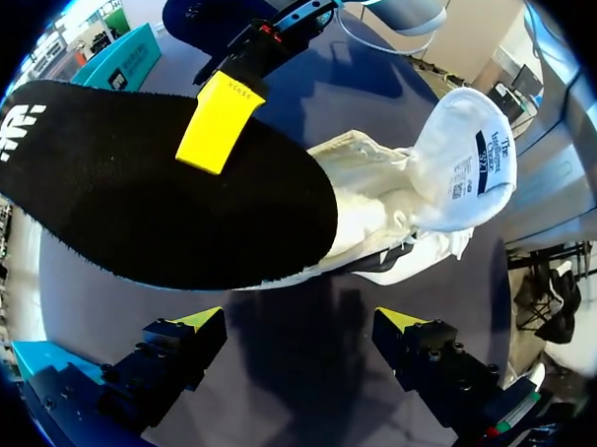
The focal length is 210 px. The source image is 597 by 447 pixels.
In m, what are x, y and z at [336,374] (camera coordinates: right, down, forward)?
(0.039, 0.155, 0.170)

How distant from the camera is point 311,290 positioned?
0.196 m

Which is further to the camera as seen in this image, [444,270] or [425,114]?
[425,114]

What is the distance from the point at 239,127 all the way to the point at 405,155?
10.7 cm

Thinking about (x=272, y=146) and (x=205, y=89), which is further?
(x=272, y=146)

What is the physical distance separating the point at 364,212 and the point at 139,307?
10.98 inches

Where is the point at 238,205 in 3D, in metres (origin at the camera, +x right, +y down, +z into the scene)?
(-0.025, -0.008, 0.084)

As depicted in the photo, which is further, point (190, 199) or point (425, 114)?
point (425, 114)

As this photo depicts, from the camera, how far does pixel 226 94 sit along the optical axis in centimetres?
6.9

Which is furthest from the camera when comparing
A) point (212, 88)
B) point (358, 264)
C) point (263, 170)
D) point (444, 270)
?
point (444, 270)

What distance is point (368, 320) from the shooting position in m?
0.188

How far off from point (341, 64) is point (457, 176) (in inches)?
13.93

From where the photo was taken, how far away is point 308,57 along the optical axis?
314 mm

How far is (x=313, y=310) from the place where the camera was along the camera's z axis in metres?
0.191

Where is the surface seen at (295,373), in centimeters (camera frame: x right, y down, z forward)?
(-0.4, 15.1, 17.1)

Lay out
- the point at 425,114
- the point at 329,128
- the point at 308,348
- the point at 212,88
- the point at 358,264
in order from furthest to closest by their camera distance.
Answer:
the point at 425,114, the point at 329,128, the point at 308,348, the point at 358,264, the point at 212,88

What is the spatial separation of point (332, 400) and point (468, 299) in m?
0.210

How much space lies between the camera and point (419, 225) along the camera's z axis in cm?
10.2

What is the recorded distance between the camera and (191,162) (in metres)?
0.072

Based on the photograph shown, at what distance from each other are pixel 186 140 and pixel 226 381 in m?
0.224

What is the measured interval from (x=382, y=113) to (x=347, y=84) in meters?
0.084

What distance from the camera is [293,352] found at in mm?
177

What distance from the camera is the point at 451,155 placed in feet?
0.306
